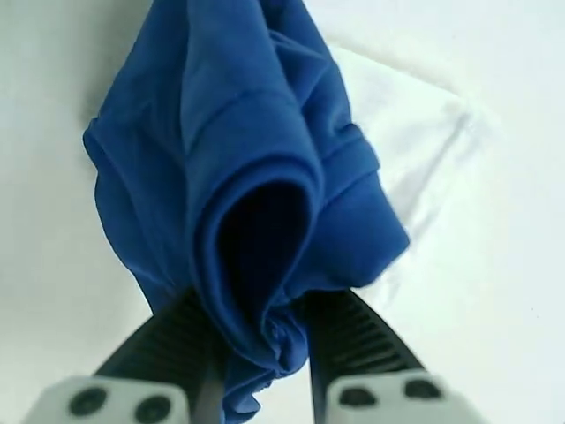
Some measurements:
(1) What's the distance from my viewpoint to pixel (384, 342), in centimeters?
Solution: 9.2 centimeters
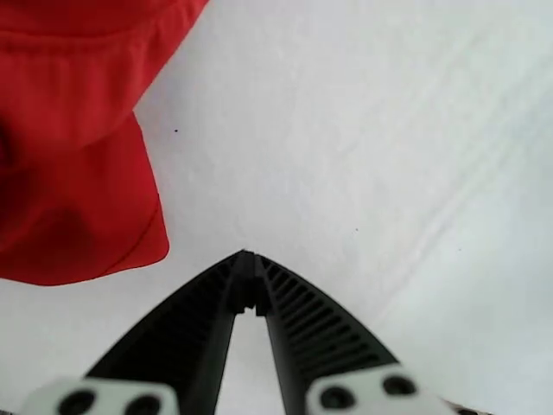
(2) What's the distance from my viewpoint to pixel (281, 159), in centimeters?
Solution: 15.0 centimeters
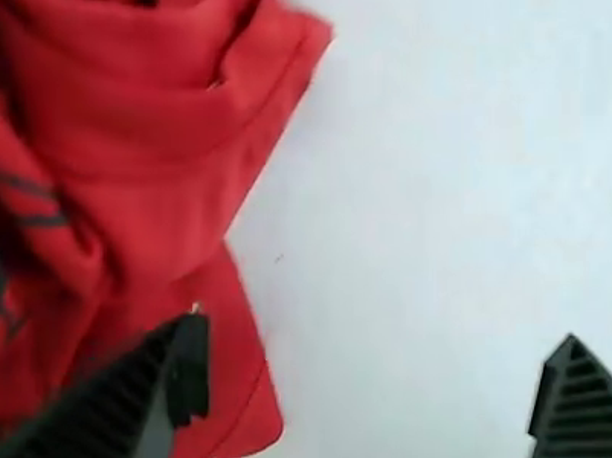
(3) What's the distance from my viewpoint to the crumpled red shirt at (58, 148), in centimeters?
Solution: 13.5 centimeters
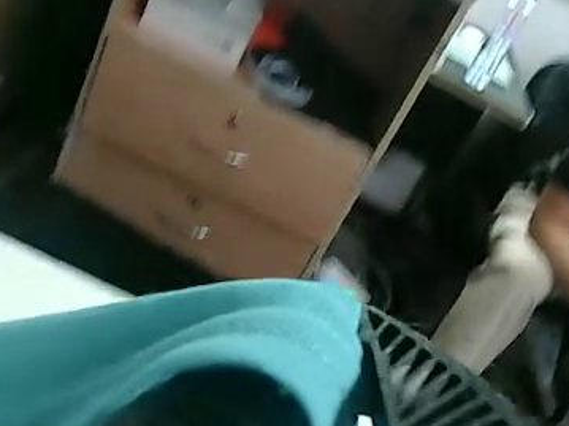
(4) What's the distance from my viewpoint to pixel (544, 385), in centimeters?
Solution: 191.5 centimeters
